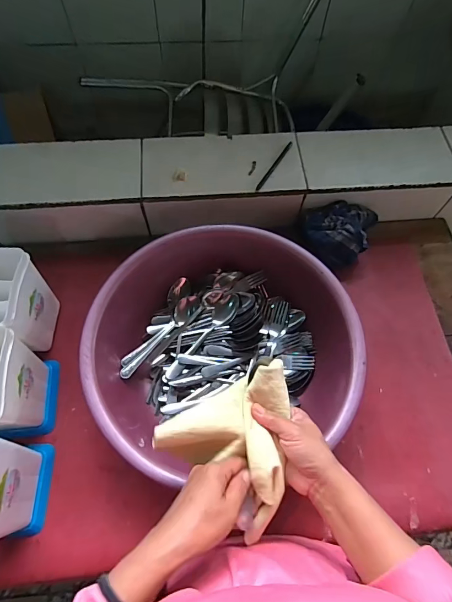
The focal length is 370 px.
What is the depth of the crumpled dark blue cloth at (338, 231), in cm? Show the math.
Edge pixels: (299, 221), (377, 221)
True size across the line of sight ~ 14.9 cm
Apparent size = 377 - 299 = 78 px
Distance from the camera = focal length * true size / apparent size = 370 * 14.9 / 78 = 70.7 cm
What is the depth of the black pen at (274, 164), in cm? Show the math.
Edge pixels: (292, 141), (255, 191)
True size across the line of sight ~ 11.6 cm
Apparent size = sqrt((292 - 255)**2 + (191 - 141)**2) = 62 px
Distance from the camera = focal length * true size / apparent size = 370 * 11.6 / 62 = 69.2 cm
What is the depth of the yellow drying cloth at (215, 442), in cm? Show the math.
Edge pixels: (258, 368), (257, 541)
True size across the line of sight ~ 18.4 cm
Apparent size = sqrt((258 - 257)**2 + (541 - 368)**2) = 173 px
Distance from the camera = focal length * true size / apparent size = 370 * 18.4 / 173 = 39.4 cm
